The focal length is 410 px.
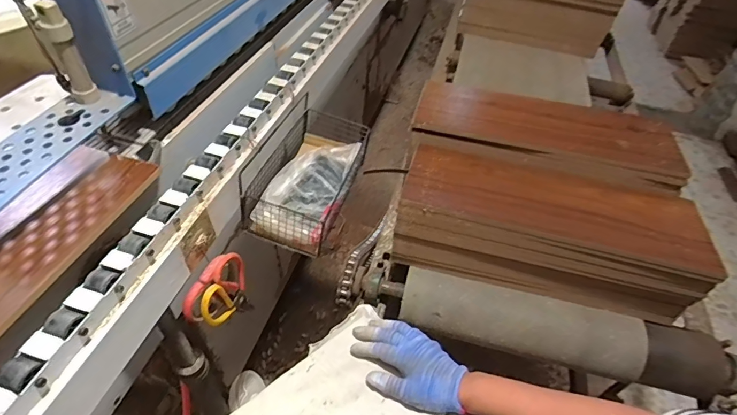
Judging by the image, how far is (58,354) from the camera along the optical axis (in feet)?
1.236

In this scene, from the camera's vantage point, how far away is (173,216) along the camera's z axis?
1.600ft

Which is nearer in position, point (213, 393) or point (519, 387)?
point (519, 387)

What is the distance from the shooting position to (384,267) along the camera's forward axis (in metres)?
0.806

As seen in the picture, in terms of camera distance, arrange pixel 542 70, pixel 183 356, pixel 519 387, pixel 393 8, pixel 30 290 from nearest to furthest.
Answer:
pixel 30 290, pixel 519 387, pixel 183 356, pixel 542 70, pixel 393 8

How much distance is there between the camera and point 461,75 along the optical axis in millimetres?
1376

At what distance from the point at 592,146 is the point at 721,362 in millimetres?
404

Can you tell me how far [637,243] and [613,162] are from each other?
0.173 meters

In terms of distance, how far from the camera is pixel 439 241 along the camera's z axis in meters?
0.678

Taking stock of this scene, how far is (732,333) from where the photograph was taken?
1.543 m

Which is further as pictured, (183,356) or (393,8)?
(393,8)

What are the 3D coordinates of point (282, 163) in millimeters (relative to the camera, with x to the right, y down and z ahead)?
(-217, -111, 1038)

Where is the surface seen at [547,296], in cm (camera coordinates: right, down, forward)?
(30.3, 15.0, 69.8)

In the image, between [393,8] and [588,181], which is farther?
[393,8]

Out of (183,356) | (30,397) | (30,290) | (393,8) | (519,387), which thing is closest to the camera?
(30,397)

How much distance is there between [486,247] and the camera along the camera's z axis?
66.3cm

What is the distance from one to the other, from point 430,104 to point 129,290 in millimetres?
599

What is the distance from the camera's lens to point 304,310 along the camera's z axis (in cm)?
143.1

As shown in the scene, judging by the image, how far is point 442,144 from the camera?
0.750 m

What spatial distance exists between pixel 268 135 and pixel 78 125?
0.836 ft

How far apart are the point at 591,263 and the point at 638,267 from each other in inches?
2.47

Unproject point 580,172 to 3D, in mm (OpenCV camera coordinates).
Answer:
(371, -61, 724)

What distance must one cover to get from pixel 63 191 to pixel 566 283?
0.729 m
